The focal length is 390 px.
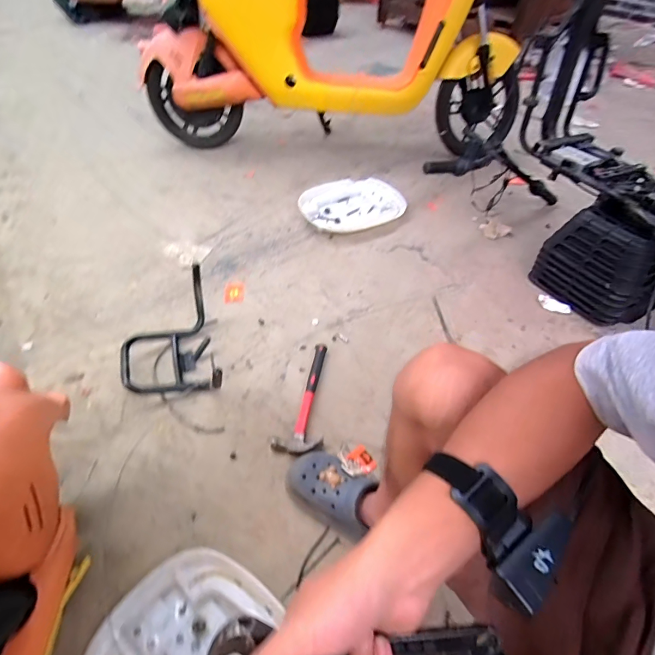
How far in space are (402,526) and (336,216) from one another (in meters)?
1.159

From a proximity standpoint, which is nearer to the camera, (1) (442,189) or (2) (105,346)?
(2) (105,346)

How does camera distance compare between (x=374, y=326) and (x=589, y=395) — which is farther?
(x=374, y=326)

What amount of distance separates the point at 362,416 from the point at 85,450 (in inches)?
22.48

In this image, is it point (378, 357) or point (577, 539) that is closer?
point (577, 539)

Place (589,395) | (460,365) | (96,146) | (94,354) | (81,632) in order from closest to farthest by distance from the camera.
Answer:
(589,395)
(460,365)
(81,632)
(94,354)
(96,146)

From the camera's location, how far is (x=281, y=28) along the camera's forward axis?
130.5cm

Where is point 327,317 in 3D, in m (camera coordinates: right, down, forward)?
(0.001, -0.026, 1.022)

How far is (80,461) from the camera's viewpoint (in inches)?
30.92

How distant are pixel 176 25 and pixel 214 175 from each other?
0.499 meters

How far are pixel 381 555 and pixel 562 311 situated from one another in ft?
3.313

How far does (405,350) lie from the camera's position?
94.6 centimetres

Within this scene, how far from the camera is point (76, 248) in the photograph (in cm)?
118.9

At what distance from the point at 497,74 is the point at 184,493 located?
1719 mm

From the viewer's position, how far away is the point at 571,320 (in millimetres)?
1025

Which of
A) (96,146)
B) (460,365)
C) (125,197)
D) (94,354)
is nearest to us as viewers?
(460,365)

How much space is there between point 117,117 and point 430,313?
1859mm

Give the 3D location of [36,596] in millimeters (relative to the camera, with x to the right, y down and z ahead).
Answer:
(-341, 316, 458)

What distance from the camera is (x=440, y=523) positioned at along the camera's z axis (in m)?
0.264

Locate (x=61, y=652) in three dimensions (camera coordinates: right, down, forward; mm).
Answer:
(-392, 479, 577)

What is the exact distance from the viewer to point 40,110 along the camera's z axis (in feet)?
6.232

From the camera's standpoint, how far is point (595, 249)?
0.952m

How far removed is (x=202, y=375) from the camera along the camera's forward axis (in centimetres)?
88.9
